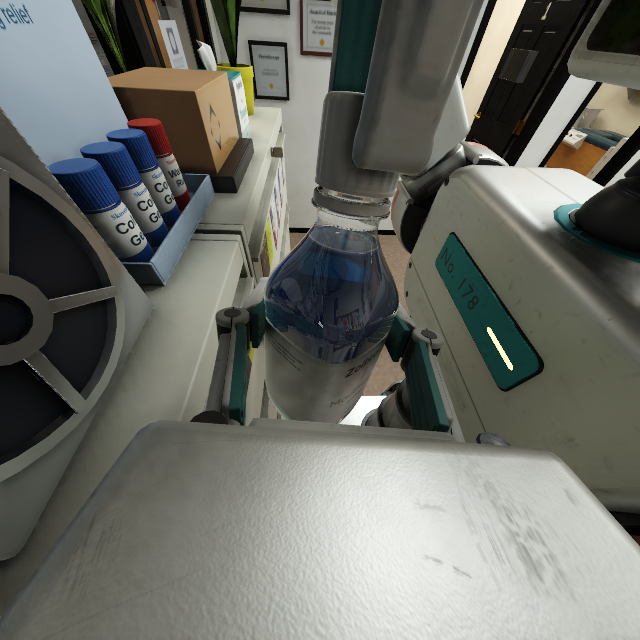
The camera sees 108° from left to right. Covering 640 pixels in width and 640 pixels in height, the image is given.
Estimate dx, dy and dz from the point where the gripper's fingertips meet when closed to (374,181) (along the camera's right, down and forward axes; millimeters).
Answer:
(16, -46, -80)

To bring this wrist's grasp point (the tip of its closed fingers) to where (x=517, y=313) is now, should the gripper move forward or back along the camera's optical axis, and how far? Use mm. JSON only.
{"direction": "forward", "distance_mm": 52}

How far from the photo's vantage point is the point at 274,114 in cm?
83.1

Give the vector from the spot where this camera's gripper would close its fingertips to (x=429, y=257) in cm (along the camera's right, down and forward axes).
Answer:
(17.7, -9.5, 21.5)

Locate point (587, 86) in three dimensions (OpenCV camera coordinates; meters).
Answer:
(2.043, -1.783, 1.778)

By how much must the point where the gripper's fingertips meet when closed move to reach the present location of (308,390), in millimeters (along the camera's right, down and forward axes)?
(-13, 53, -28)

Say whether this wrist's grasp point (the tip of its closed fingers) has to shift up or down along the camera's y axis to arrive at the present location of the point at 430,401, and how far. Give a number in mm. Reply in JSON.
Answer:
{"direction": "down", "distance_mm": 41}

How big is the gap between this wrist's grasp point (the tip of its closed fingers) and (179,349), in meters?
0.165

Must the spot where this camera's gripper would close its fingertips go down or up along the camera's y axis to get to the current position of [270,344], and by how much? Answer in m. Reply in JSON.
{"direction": "down", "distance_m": 0.025}

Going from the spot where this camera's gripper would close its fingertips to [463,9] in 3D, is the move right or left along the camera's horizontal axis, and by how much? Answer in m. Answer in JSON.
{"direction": "right", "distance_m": 0.029}

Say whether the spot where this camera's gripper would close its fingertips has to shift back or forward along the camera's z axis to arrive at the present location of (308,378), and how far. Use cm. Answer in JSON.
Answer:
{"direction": "back", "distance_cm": 3.5}

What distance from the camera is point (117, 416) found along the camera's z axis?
19.4 centimetres

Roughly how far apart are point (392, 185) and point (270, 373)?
0.139 meters

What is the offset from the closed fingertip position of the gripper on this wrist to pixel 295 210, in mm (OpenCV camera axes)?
(-265, -1151, 2295)

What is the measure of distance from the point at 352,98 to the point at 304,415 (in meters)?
0.167

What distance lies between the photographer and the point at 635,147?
2.098 metres

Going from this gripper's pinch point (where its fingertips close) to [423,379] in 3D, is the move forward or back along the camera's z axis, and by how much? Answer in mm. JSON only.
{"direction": "back", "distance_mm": 70}

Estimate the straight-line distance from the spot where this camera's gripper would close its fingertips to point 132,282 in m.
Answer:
0.202

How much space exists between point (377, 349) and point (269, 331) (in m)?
0.069

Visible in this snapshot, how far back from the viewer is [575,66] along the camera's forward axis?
174mm
